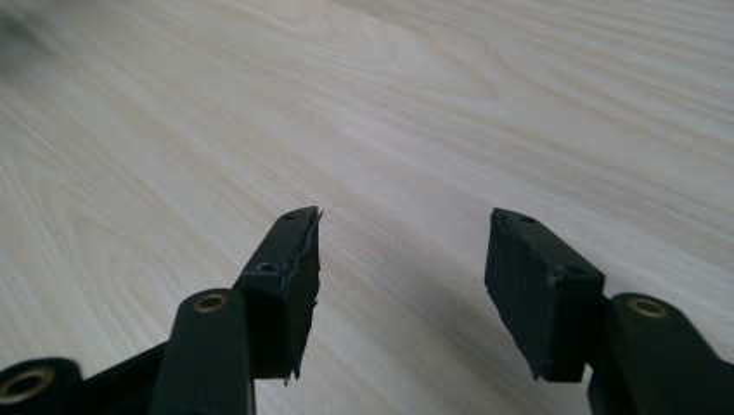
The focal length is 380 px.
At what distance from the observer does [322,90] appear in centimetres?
19.6

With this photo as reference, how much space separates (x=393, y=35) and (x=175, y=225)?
14.8 cm

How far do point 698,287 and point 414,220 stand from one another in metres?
0.097

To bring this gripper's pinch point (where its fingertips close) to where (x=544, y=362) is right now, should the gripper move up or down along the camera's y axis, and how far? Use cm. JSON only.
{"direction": "down", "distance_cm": 2.3}

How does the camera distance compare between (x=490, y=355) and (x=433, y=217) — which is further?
(x=433, y=217)

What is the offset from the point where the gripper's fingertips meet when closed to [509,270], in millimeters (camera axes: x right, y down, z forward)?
(24, 8, -26)

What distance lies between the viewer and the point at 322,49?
20.8cm

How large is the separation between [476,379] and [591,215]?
74 mm

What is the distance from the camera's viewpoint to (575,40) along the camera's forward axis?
0.173 metres

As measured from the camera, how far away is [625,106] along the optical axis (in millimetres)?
155

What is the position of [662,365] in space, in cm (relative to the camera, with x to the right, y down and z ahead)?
(4.2, 2.3, 5.3)

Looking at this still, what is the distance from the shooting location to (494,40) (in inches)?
7.25

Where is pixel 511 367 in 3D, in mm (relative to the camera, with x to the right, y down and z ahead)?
(49, 54, 126)

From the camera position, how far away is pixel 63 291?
0.181 metres

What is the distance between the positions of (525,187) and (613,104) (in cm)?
5.3

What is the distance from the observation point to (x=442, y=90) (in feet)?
0.586

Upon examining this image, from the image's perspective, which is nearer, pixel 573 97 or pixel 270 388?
pixel 270 388

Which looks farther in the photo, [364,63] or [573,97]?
[364,63]

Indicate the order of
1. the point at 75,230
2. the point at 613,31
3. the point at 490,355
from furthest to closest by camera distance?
the point at 75,230
the point at 613,31
the point at 490,355

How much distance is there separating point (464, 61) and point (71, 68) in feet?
0.858

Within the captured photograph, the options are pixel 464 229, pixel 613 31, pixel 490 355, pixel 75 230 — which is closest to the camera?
pixel 490 355

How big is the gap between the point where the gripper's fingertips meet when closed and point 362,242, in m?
0.046

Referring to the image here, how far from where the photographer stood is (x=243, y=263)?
0.540 ft

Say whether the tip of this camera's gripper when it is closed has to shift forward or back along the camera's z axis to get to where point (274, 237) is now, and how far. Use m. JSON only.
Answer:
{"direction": "back", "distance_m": 0.028}

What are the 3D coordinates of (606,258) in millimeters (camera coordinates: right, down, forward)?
(85, 18, 133)

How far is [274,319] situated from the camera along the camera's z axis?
71 millimetres
